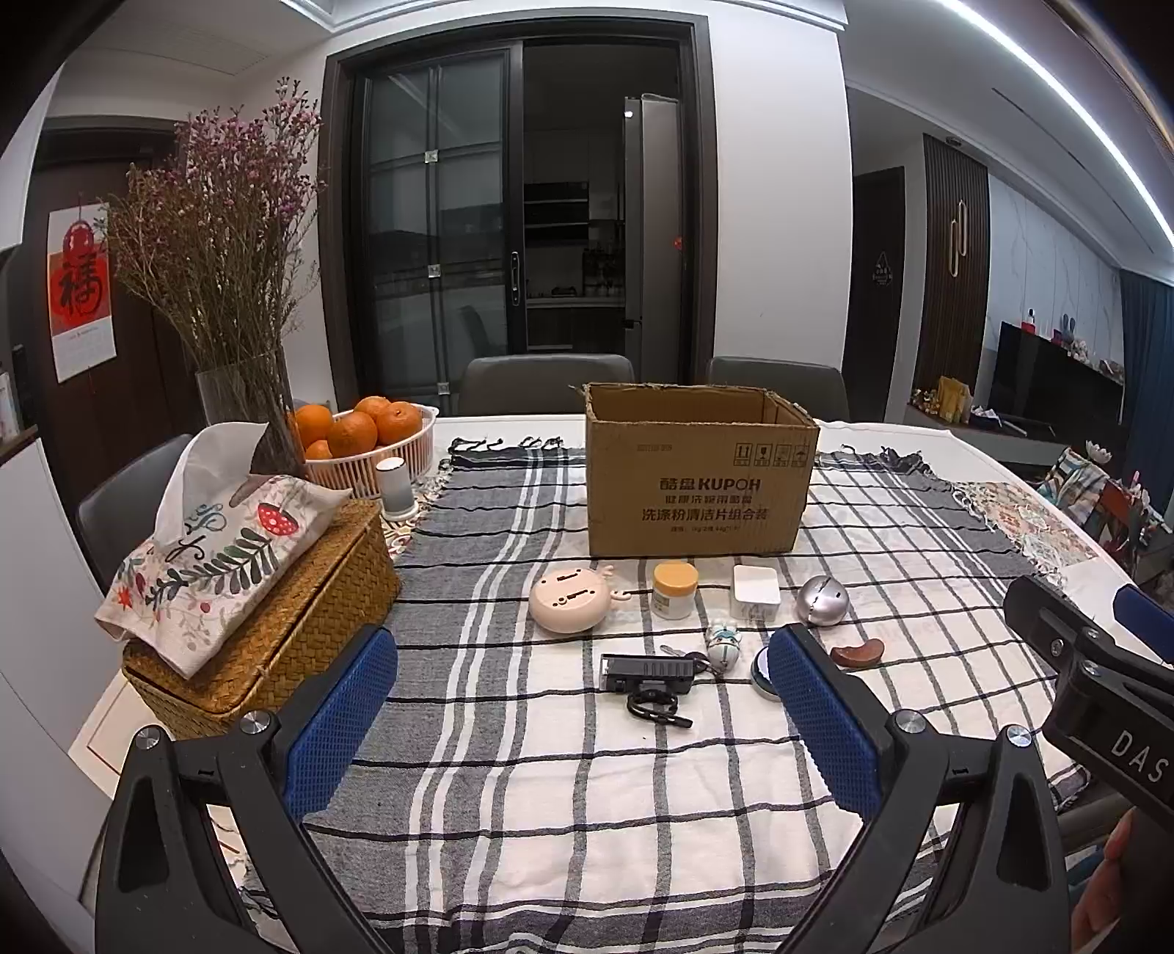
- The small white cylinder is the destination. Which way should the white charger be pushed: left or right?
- left
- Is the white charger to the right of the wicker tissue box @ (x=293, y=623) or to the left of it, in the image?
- right
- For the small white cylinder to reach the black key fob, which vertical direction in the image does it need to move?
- down
